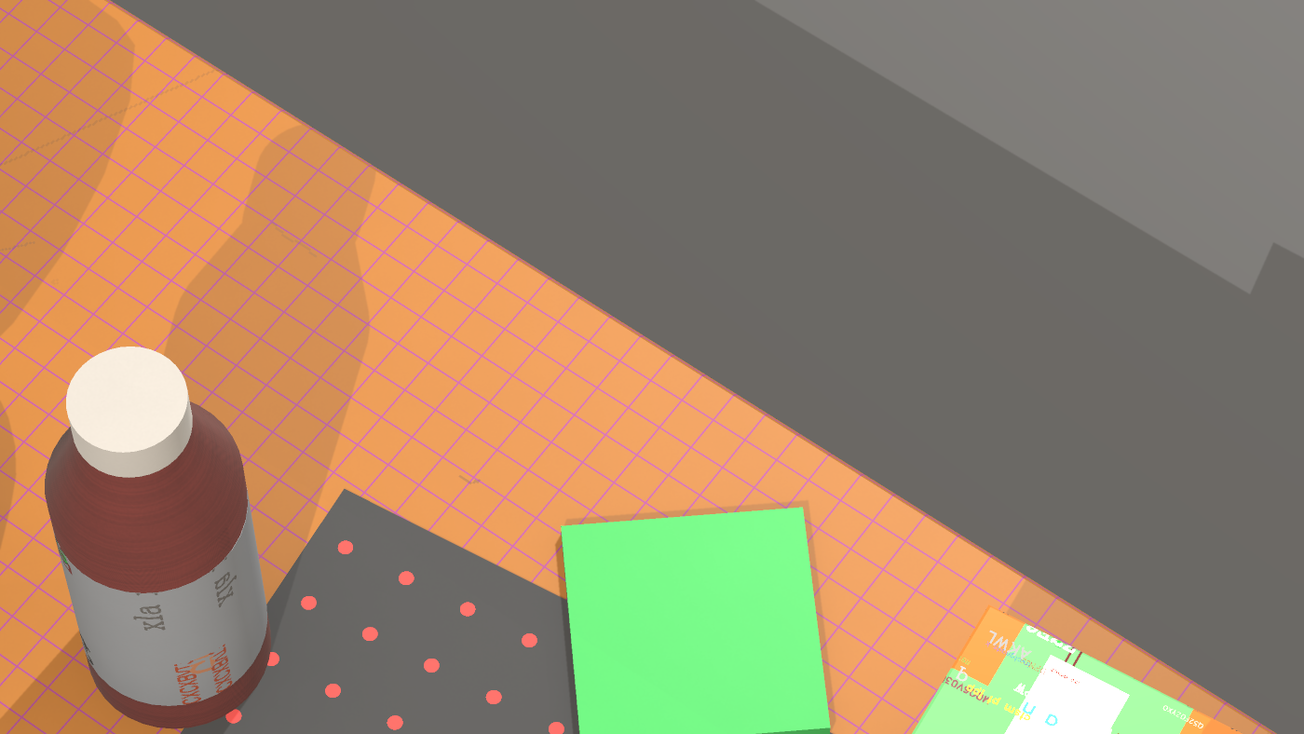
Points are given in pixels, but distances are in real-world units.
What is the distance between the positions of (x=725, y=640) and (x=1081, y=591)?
642 millimetres

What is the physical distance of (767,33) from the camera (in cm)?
155.2

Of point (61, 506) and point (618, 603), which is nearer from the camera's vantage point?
point (61, 506)

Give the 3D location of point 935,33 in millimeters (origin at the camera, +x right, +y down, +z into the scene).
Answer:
(103, -122, 1477)

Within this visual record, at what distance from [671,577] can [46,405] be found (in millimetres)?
187

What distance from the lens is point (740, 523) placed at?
1135mm

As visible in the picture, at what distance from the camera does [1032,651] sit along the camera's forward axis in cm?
103.8

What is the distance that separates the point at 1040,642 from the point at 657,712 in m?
0.121

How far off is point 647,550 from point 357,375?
10.2 cm

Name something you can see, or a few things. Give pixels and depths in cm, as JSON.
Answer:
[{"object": "bottle", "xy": [157, 543], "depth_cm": 101.9}]

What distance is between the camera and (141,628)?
3.453 feet

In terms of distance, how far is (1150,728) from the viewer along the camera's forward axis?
40.46 inches

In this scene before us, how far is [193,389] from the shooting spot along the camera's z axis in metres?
1.160

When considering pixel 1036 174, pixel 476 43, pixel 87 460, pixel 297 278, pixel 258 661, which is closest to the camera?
pixel 87 460

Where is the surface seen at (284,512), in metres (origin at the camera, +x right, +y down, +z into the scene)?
(-0.103, 0.041, 1.140)

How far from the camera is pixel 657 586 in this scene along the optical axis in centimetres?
112.4

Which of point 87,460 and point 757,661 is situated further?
point 757,661

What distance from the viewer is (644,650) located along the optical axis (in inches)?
43.88
